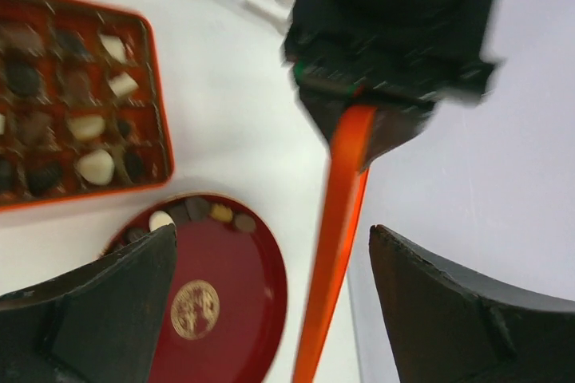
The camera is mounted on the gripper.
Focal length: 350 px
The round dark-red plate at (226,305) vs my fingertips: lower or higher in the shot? lower
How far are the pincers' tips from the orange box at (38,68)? 30.0 centimeters
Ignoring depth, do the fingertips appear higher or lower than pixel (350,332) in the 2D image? higher
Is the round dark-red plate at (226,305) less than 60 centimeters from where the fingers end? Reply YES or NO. YES
